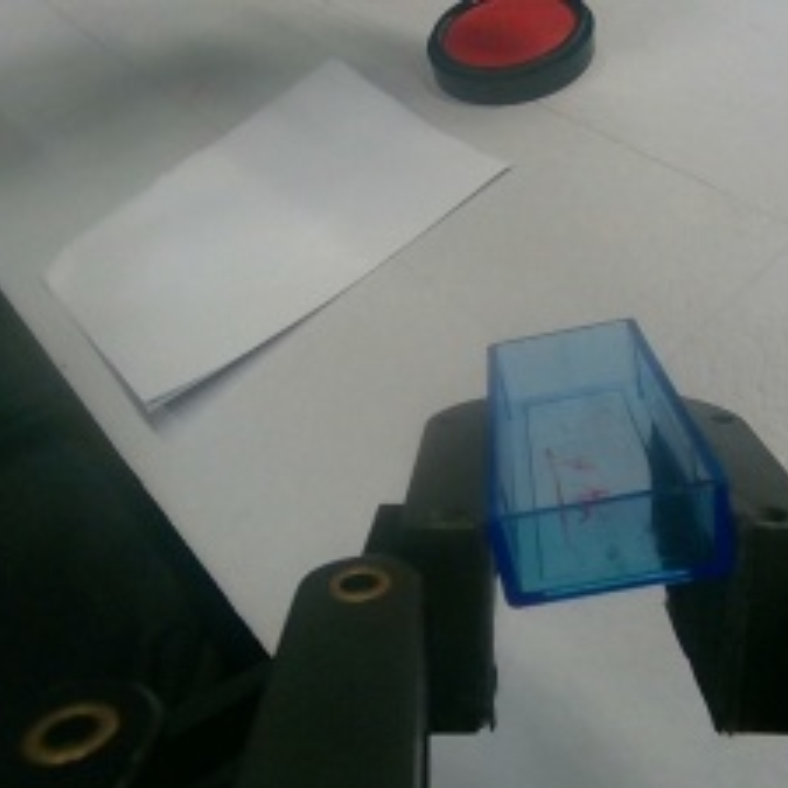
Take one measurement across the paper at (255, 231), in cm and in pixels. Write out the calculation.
True size ~ 14.7 cm
Edge pixels: (99, 346), (413, 117)
Size in the image = sqrt((413 - 99)**2 + (346 - 117)**2) = 389 px
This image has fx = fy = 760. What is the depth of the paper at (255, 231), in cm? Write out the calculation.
Depth = focal length * true size / size in the image = 760 * 14.7 / 389 = 28.7 cm
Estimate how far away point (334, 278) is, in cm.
26.1
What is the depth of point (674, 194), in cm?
26.0
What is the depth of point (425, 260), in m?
0.260
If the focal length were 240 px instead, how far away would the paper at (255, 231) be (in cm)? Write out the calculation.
Depth = focal length * true size / size in the image = 240 * 14.7 / 389 = 9.1 cm
